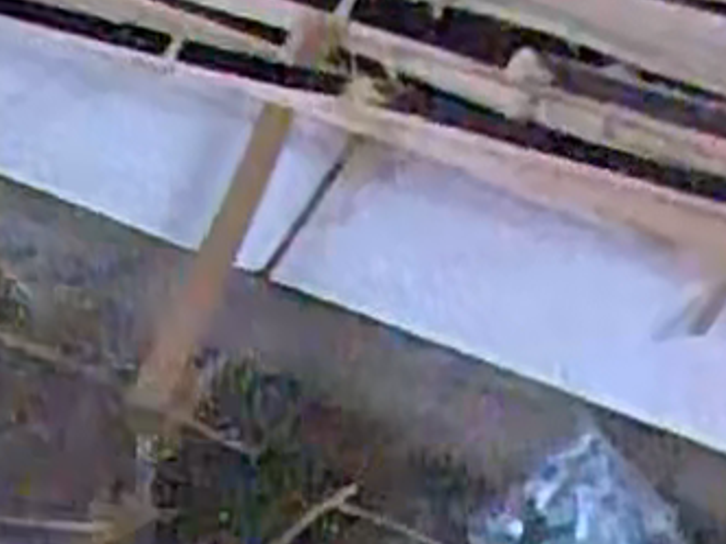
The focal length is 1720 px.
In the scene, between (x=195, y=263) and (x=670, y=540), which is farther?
(x=195, y=263)

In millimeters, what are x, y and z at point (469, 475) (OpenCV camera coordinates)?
(48, 92, 786)

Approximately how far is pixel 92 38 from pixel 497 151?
0.22 metres

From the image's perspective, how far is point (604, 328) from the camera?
2.611 feet

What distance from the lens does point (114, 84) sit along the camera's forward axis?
0.87 metres

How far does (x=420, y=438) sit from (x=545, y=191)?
0.13 meters

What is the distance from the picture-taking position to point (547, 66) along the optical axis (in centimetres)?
82.9

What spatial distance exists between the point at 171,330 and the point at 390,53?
17.4cm

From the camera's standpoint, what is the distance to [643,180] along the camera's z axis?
79.2 centimetres

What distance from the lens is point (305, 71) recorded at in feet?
2.77

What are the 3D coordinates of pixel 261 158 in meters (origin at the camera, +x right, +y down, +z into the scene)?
(-0.048, -0.054, 0.820)

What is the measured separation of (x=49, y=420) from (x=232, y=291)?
0.11 meters

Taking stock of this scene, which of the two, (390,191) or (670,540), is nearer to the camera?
(670,540)

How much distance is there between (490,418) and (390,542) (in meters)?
0.07

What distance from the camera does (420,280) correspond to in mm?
817

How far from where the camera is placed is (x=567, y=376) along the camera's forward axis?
0.79 m

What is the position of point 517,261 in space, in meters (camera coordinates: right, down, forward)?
(0.072, -0.005, 0.805)

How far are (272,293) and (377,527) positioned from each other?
126 millimetres

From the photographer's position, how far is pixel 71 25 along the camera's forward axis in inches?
33.90

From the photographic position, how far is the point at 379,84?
841 mm
